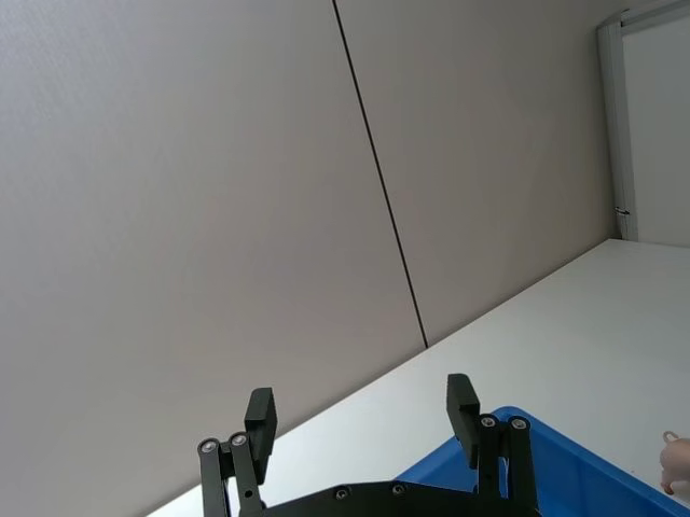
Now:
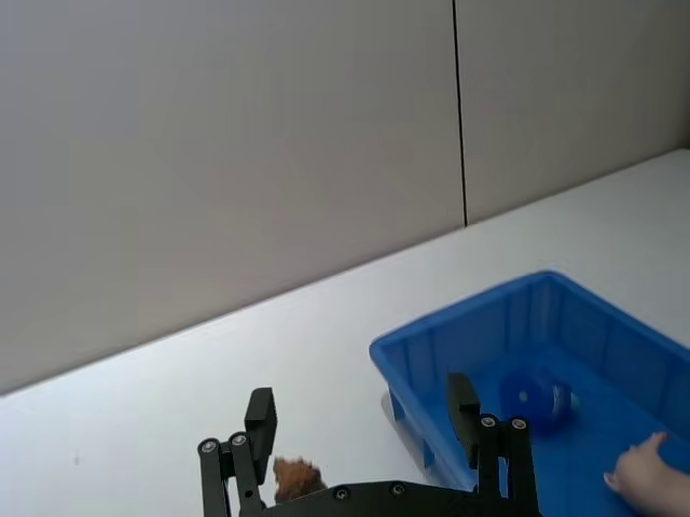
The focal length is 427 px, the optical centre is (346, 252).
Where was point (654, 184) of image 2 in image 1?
[593, 279]
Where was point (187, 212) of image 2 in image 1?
[135, 395]
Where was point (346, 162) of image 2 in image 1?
[296, 312]
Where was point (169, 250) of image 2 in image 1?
[118, 439]
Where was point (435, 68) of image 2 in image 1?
[367, 212]
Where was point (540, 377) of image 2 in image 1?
out of view
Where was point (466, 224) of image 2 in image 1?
[426, 346]
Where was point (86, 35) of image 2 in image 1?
[21, 244]
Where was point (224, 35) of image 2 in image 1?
[160, 219]
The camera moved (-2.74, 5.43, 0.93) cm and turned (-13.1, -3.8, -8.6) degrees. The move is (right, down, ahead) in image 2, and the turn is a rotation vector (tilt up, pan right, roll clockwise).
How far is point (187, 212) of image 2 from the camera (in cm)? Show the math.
Match in image 1: (135, 395)
Lens distortion: small
With the camera's turn undone = (135, 395) rotated by (13.1, 3.8, 8.6) degrees = (166, 262)
Shift in y = 262 - 212 = 50 px
Pixels from centre = 262 - 252 = 10 px
Depth = (focal length * move down - pixels from centre * move ahead) / shift = (427 * 5.43 - 10 * 0.93) / 50 = (2318.61 - 9.3) / 50 = 2309.31 / 50 = 46.2 cm
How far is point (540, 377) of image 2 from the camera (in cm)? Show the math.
Match in image 1: out of view, so can't triangulate
Depth ≈ 29.8 cm
